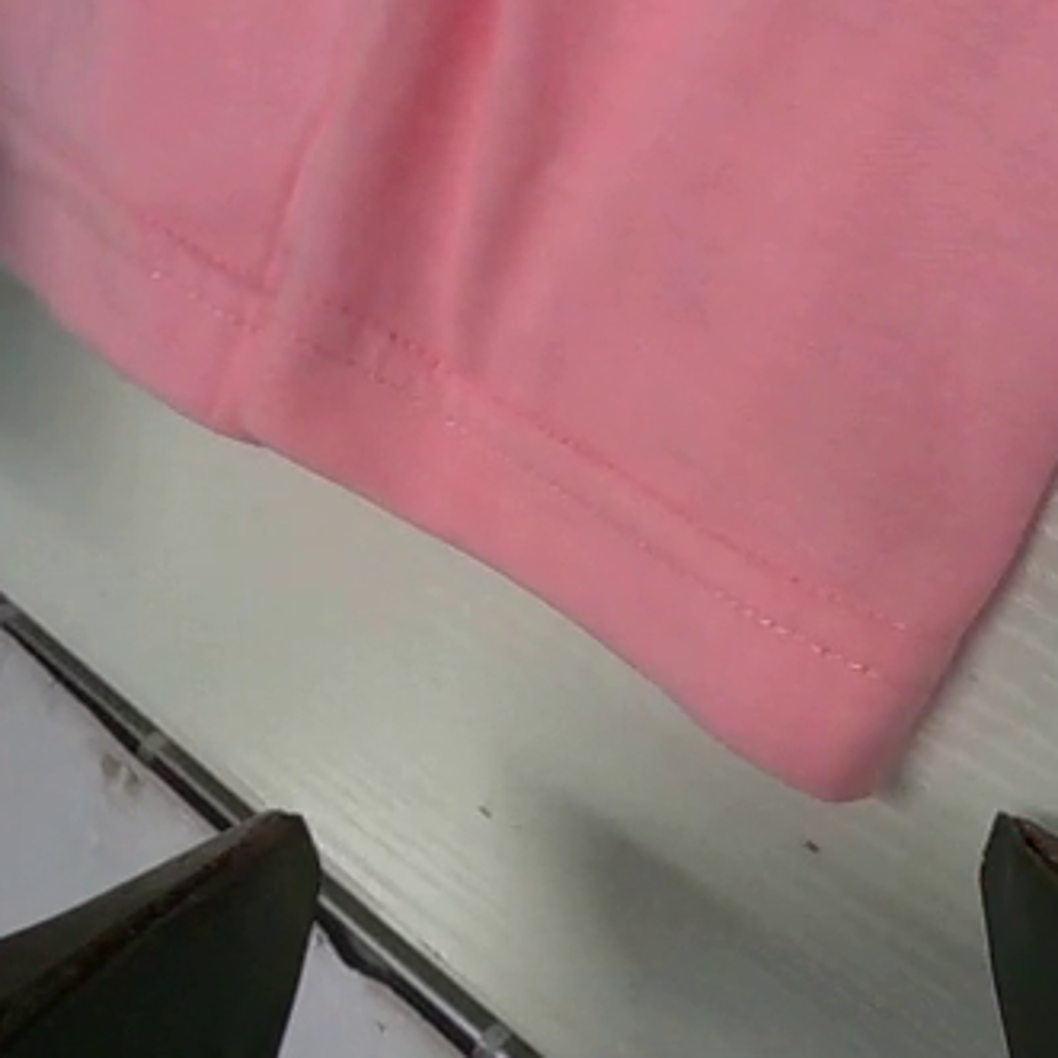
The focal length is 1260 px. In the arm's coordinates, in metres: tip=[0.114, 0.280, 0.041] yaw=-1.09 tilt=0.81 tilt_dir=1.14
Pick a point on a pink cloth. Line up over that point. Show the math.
Pink cloth: pixel (695, 266)
Spot straight below the gripper: (771, 780)
Gap right in the image ≈ -0.011 m
Gap up in the image ≈ 0.068 m
Image right, in the arm's axes = (cos(yaw), sin(yaw)) = (cos(-1.09), sin(-1.09)) = (0.462, -0.887)
Image up, in the arm's axes = (-sin(yaw), cos(yaw)) = (0.887, 0.462)
Move = gap right × image right + gap up × image up = -0.011 × (0.462, -0.887) + 0.068 × (0.887, 0.462) = (0.055, 0.041) m
Target = tip + move = (0.114, 0.280) + (0.055, 0.041) = (0.169, 0.321) m
Length of the move = √(0.055² + 0.041²) = 0.069 m
Lined up before the move (within 0.02 m)? 0.069 ≥ 0.02, so no
